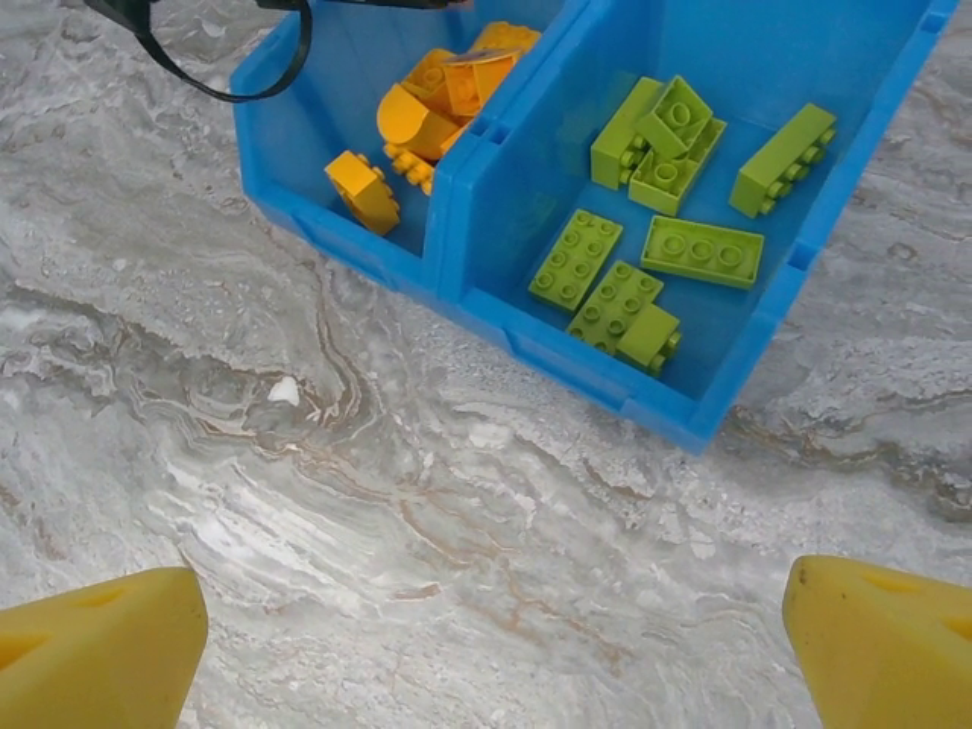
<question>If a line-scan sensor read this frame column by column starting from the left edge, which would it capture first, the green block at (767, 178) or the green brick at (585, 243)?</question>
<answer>The green brick.</answer>
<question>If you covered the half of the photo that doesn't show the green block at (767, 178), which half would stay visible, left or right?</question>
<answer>Right.</answer>
